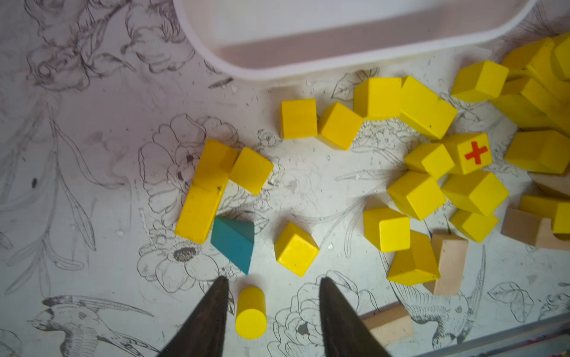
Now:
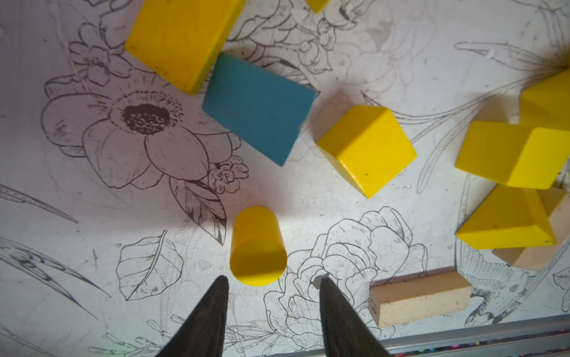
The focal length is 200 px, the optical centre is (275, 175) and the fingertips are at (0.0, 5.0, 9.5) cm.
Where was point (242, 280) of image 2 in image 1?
[245, 336]
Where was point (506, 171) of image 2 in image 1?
[378, 243]
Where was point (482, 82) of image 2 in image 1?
[359, 190]
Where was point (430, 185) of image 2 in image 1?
[354, 251]
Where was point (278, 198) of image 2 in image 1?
[261, 279]
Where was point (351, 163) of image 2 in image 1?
[285, 261]
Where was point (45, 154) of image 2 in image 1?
[138, 282]
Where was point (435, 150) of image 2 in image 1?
[348, 231]
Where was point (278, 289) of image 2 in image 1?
[275, 339]
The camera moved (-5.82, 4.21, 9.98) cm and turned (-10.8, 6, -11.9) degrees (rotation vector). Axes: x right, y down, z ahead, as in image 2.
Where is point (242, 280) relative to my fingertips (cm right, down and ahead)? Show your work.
Same point in image 1: (245, 336)
Lens distortion: small
Without the rotation = (245, 336) rotated by (10.8, -6, 11.9) degrees = (202, 275)
Shift in x = 202 - 242 = -40 px
Pixels from centre = 202 - 275 = -73 px
Depth = (focal length * move right - pixels from centre * move ahead) / shift = (200 * (-5.82) - (-73) * 9.98) / (-40) = (-1164 - (-728.54)) / (-40) = -435.46 / (-40) = 10.9 cm
Right of the camera ~ -1.8 cm
Down from the camera ~ 5.3 cm
From the fingertips = (right, down, depth) - fingertips = (-1.8, 5.3, 10.9) - (0.0, 5.0, 9.5) = (-1.8, 0.3, 1.4) cm
Between the fingers? maybe
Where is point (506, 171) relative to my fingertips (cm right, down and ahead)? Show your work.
Same point in image 1: (378, 243)
Lens distortion: small
Without the rotation = (378, 243) rotated by (10.8, -6, 11.9) degrees = (338, 217)
Shift in x = 338 - 506 = -168 px
Pixels from centre = 338 - 275 = 63 px
Depth = (focal length * move right - pixels from centre * move ahead) / shift = (200 * (-5.82) - 63 * 9.98) / (-168) = (-1164 - 628.74) / (-168) = -1792.74 / (-168) = 10.7 cm
Right of the camera = (x - centre x) * depth / focal length = (506 - 275) * 10.7 / 200 = 12.4 cm
Down from the camera = (y - centre y) * depth / focal length = (171 - 175) * 10.7 / 200 = -0.2 cm
From the fingertips = (right, down, depth) - fingertips = (12.4, -0.2, 10.7) - (0.0, 5.0, 9.5) = (12.4, -5.2, 1.2) cm
Between the fingers? no
